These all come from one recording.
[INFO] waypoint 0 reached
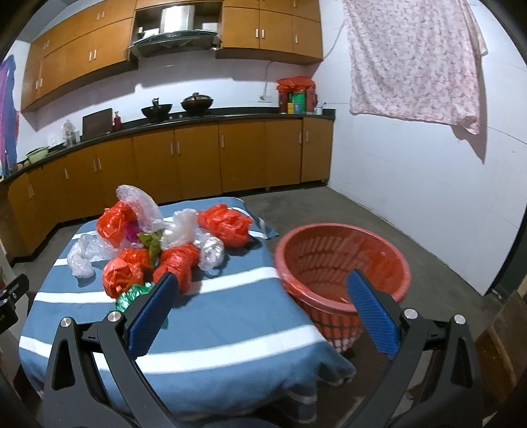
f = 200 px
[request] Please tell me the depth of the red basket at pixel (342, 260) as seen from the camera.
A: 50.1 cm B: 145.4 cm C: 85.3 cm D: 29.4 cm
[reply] A
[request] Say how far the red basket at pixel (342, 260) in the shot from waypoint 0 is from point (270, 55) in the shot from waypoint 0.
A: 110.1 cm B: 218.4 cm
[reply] B
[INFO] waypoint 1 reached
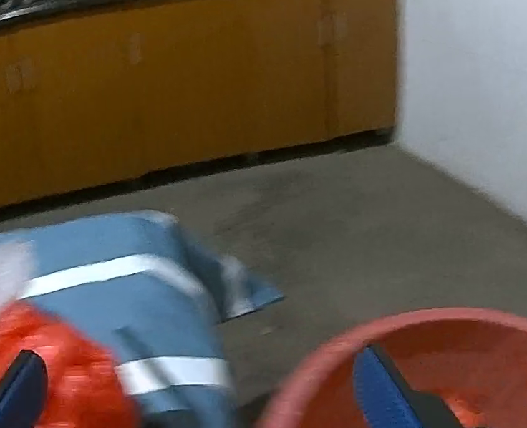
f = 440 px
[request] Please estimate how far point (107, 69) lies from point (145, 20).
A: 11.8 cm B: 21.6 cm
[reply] B
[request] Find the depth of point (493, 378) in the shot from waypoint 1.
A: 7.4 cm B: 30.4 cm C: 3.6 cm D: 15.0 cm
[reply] B
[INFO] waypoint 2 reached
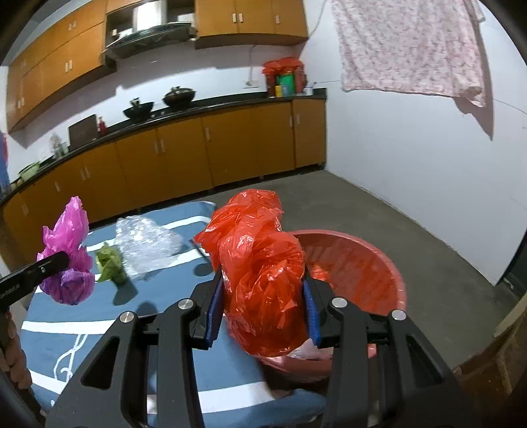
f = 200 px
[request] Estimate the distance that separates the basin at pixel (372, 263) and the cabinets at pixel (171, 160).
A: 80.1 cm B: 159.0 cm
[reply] B
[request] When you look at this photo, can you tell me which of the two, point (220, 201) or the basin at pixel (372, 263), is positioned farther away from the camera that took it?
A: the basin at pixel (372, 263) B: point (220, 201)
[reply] B
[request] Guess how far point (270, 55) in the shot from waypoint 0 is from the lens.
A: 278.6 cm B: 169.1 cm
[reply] B
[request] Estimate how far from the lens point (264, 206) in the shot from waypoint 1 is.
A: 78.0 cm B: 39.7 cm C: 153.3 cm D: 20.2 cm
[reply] C
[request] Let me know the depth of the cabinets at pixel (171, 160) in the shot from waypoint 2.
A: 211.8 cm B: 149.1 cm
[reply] B
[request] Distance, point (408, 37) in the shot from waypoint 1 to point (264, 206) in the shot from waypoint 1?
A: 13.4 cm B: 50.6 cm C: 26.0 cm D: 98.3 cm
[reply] D
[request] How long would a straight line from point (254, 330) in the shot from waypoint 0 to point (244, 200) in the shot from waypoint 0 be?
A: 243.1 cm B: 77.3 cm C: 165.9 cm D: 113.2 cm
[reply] C
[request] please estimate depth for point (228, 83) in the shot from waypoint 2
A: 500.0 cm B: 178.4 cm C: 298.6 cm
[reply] B
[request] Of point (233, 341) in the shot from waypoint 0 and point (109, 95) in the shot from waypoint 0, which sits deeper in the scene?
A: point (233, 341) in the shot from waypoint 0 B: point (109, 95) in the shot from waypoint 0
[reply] B
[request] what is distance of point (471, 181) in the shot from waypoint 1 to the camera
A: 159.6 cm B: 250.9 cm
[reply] A
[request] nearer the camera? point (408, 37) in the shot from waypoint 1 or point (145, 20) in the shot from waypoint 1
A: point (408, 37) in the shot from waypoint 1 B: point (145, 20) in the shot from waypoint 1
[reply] B
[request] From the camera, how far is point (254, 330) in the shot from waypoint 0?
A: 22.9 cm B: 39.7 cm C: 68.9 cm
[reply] A
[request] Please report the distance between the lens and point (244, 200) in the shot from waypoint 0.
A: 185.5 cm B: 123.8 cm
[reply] A
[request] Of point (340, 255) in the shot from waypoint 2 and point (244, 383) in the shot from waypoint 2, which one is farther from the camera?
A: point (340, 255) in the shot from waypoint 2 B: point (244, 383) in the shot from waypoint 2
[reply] A
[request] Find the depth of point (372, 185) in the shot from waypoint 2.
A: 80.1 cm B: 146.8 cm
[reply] B
